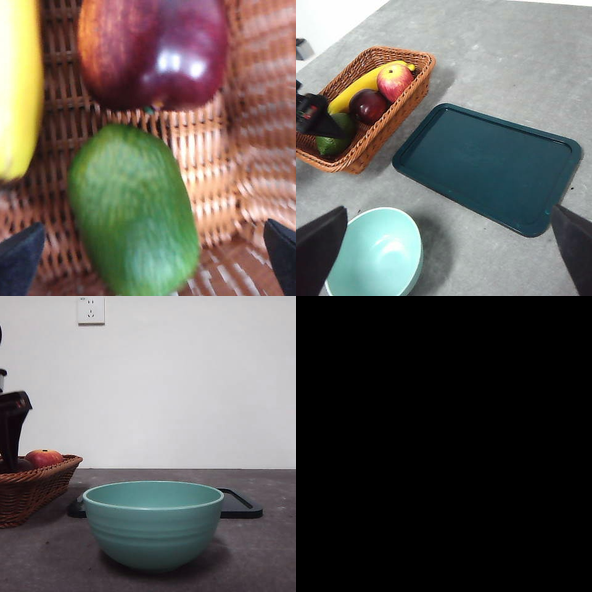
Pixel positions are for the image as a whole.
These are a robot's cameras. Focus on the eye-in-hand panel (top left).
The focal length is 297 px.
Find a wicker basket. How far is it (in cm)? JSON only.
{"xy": [281, 131], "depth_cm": 14.9}
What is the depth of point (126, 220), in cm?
11.8
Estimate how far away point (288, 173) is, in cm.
15.0
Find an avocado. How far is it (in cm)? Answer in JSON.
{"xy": [134, 212], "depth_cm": 11.8}
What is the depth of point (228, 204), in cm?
18.4
